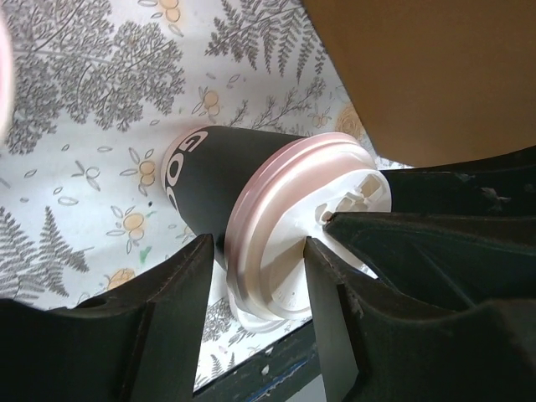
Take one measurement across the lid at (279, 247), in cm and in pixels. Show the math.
Real span ≈ 8.5 cm
Edge pixels: (236, 303), (358, 145)
Span in pixels = sqrt((358 - 236)^2 + (303 - 145)^2) = 200 px
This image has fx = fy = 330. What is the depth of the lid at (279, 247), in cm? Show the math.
Distance = focal length * real span / span in pixels = 330 * 8.5 / 200 = 14.0 cm
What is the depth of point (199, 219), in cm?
16.7
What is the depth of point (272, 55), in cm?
23.2
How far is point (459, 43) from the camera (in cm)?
18.1
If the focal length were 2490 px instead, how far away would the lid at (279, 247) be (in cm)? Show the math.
Distance = focal length * real span / span in pixels = 2490 * 8.5 / 200 = 105.8 cm
